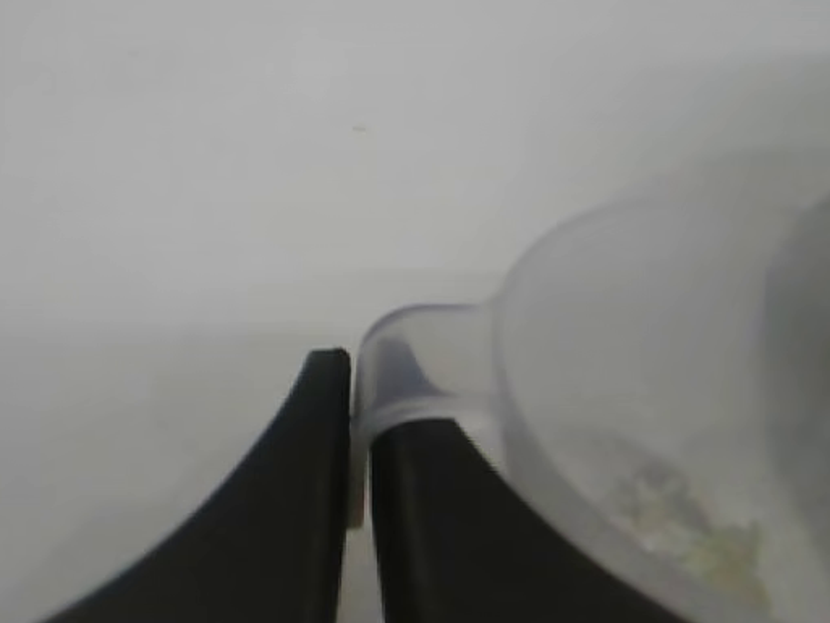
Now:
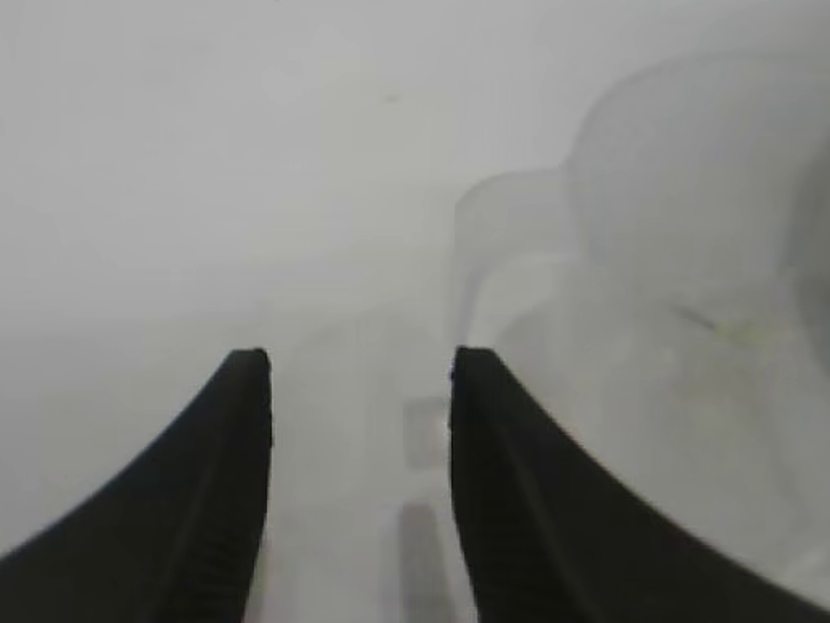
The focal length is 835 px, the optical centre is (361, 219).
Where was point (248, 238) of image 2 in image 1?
[189, 263]
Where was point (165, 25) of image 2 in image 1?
[143, 37]
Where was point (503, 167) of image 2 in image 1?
[464, 212]
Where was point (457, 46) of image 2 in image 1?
[434, 83]
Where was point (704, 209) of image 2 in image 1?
[665, 274]
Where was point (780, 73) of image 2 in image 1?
[761, 140]
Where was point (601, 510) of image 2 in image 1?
on the gripper
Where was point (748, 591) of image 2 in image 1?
on the gripper
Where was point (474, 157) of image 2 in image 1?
[435, 199]
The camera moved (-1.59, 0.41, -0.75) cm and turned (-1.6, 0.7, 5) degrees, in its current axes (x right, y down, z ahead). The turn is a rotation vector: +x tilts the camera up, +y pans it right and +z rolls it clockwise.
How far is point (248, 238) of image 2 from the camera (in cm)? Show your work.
In image 1: (189, 263)
Lens distortion: small
Corrected for the turn = (189, 263) rotated by (1.6, -0.7, -5) degrees = (182, 255)
Parallax in x = 182 − 248 = -66 px
Pixels from centre = 182 − 361 = -179 px
Depth = (focal length × move right − pixels from centre × move ahead) ÷ parallax = (835 × (-1.59) − (-179) × (-0.75)) ÷ (-66) = (-1327.65 − 134.25) ÷ (-66) = -1461.9 ÷ (-66) = 22.2 cm
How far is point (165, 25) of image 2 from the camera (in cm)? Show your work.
In image 1: (143, 37)
Lens distortion: small
Corrected for the turn = (143, 37) rotated by (1.6, -0.7, -5) degrees = (114, 32)
Parallax in x = 114 − 165 = -51 px
Pixels from centre = 114 − 361 = -247 px
Depth = (focal length × move right − pixels from centre × move ahead) ÷ parallax = (835 × (-1.59) − (-247) × (-0.75)) ÷ (-51) = (-1327.65 − 185.25) ÷ (-51) = -1512.9 ÷ (-51) = 29.7 cm
